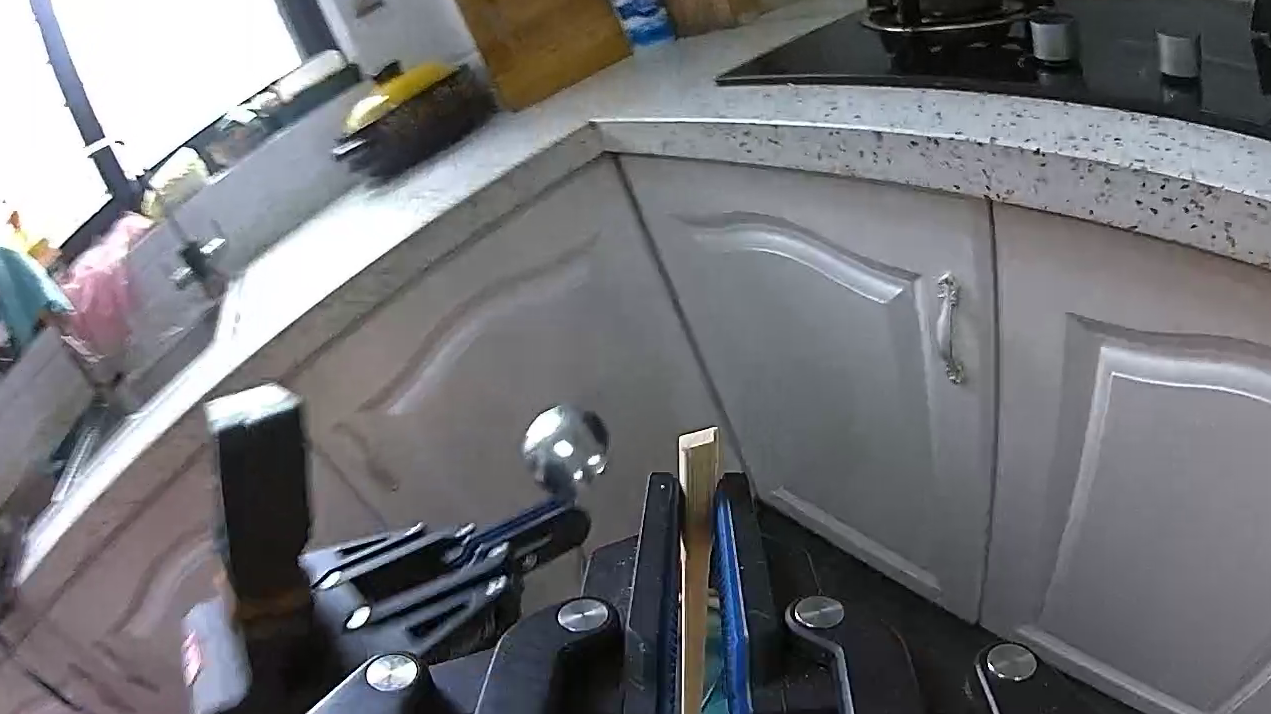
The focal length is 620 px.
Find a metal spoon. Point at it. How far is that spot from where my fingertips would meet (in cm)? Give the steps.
Where the fingertips would meet: pixel (687, 506), depth ≈ 12.9 cm
Metal spoon: pixel (568, 441), depth ≈ 26.8 cm
Ahead = object depth − fingertip depth = 26.8 − 12.9 = 13.9 cm
Right of the fingertips ≈ -5.2 cm
Down from the fingertips ≈ 1.0 cm
Total distance = √(ahead² + right² + down²) = √(13.9² + (-5.2)² + 1.0²) = 14.9 cm
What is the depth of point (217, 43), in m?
0.827
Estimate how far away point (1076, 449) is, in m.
0.431
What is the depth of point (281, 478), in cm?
13.3
